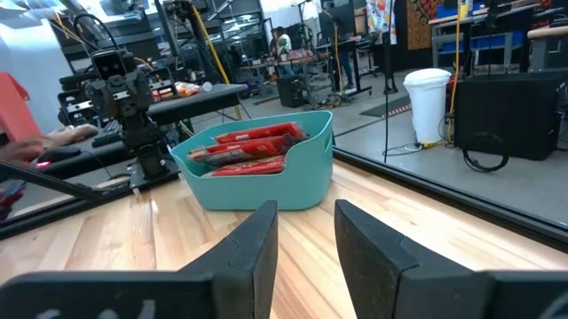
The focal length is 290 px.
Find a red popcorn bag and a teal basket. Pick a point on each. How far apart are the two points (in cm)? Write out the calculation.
Red popcorn bag: pixel (282, 128), depth: about 51.0 cm
Teal basket: pixel (225, 193), depth: about 48.2 cm
Difference in the image plane: about 14.7 cm
Depth difference = 51.0 - 48.2 = 2.8 cm
Straight-line distance = sqrt(difference in the image plane^2 + depth difference^2) = sqrt(14.7^2 + 2.8^2) = 15.0 cm
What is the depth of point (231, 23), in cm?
512.0
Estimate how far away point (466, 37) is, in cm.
257.1
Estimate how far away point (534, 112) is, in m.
1.816
